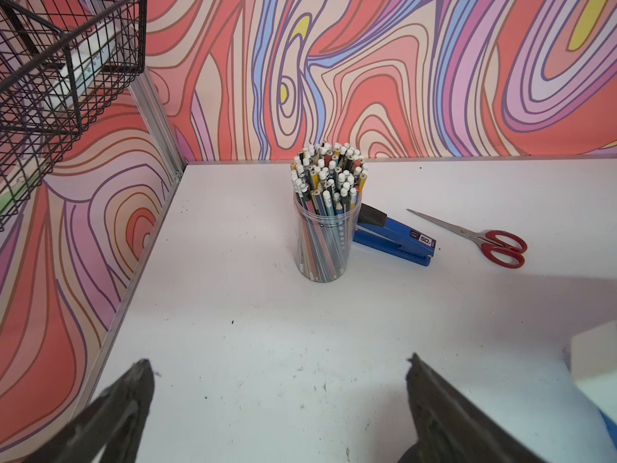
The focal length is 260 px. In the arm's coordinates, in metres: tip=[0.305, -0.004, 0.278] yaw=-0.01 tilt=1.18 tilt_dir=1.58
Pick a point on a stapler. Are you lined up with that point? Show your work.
Stapler: at (393, 240)
Spot straight below the gripper: (289, 437)
Gap right in the image ≈ 0.172 m
Gap up in the image ≈ 0.228 m
Image right, in the arm's axes = (cos(yaw), sin(yaw)) = (cos(-0.01), sin(-0.01)) = (1.000, -0.010)
Image up, in the arm's axes = (-sin(yaw), cos(yaw)) = (0.010, 1.000)
Move = gap right · image right + gap up · image up = 0.172 · (1.000, -0.010) + 0.228 · (0.010, 1.000) = (0.174, 0.226) m
Goal = tip + move = (0.305, -0.004) + (0.174, 0.226) = (0.479, 0.222) m
Distance to move = √(0.174² + 0.226²) = 0.285 m
Lined up (within 0.02 m)? 0.285 ≥ 0.02, so no
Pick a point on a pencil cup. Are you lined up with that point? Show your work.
Pencil cup: at (325, 240)
Spot straight below the gripper: (289, 437)
Gap right in the image ≈ 0.055 m
Gap up in the image ≈ 0.182 m
Image right, in the arm's axes = (cos(yaw), sin(yaw)) = (cos(-0.01), sin(-0.01)) = (1.000, -0.010)
Image up, in the arm's axes = (-sin(yaw), cos(yaw)) = (0.010, 1.000)
Move = gap right · image right + gap up · image up = 0.055 · (1.000, -0.010) + 0.182 · (0.010, 1.000) = (0.057, 0.181) m
Goal = tip + move = (0.305, -0.004) + (0.057, 0.181) = (0.362, 0.177) m
Distance to move = √(0.057² + 0.181²) = 0.190 m
Lined up (within 0.02 m)? 0.190 ≥ 0.02, so no
